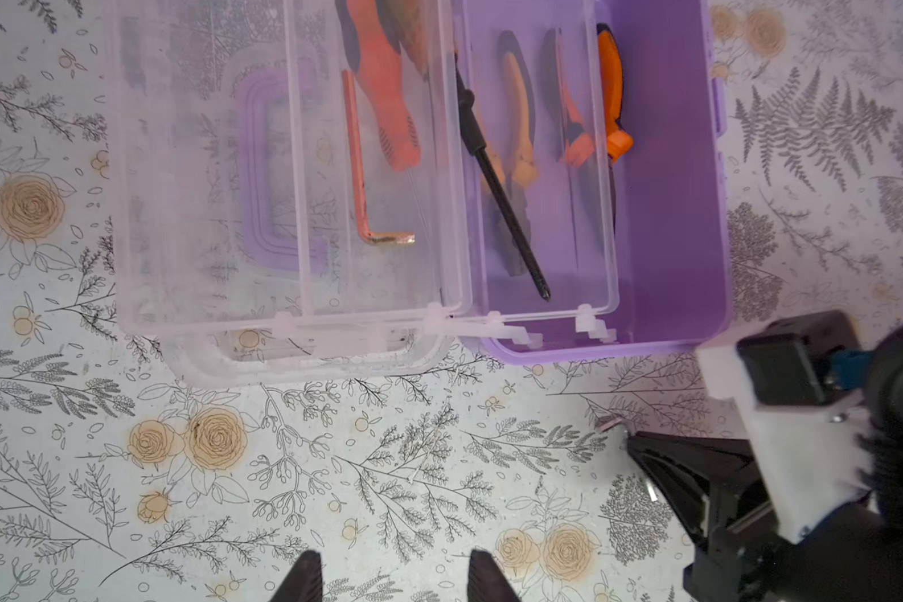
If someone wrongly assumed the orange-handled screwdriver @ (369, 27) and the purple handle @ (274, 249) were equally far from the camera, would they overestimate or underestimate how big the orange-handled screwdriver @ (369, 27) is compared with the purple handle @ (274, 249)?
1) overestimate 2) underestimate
1)
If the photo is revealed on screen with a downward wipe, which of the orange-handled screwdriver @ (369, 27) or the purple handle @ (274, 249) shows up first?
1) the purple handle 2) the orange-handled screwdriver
2)
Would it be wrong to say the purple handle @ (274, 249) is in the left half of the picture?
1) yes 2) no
2)
